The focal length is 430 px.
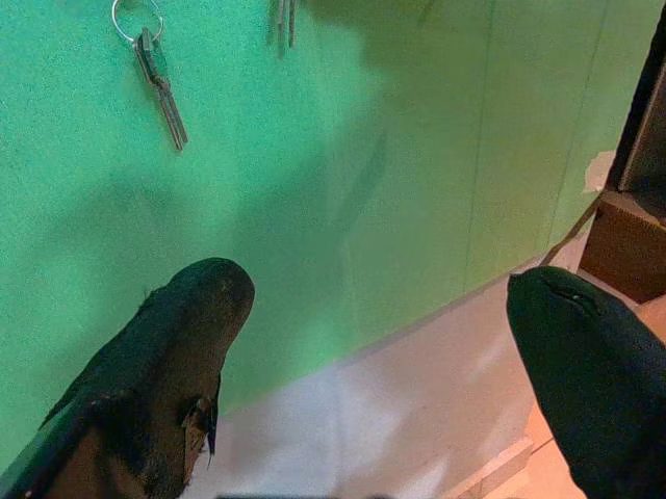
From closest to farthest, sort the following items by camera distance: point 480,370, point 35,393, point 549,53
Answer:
point 35,393
point 549,53
point 480,370

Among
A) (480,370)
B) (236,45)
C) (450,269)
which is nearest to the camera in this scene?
(236,45)

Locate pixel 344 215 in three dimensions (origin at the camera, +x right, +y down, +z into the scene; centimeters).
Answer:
(0.6, -2.3, 29.7)

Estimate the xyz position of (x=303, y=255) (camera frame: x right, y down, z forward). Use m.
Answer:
(-0.023, 0.005, 0.297)

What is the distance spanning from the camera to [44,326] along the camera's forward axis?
0.764 feet

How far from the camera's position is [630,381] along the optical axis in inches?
2.47

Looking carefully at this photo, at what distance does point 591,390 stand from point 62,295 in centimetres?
24.9

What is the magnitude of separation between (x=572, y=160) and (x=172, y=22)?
366mm

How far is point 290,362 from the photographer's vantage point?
0.348 m

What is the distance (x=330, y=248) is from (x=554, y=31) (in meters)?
0.231

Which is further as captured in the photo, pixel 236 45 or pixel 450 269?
pixel 450 269

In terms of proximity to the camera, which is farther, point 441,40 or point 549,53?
point 549,53

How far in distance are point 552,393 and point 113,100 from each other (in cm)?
20.9

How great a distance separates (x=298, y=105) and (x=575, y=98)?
26.0cm

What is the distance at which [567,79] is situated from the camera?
0.345m

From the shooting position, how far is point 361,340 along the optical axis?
1.242 feet

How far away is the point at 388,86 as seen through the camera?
263mm

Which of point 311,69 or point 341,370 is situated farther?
point 341,370

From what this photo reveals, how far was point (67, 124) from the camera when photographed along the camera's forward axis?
193 millimetres

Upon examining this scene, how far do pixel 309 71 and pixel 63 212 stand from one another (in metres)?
0.147

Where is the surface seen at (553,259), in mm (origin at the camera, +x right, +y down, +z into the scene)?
(242, 12, 473)

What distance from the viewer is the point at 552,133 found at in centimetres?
36.7

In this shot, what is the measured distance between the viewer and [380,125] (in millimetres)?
274
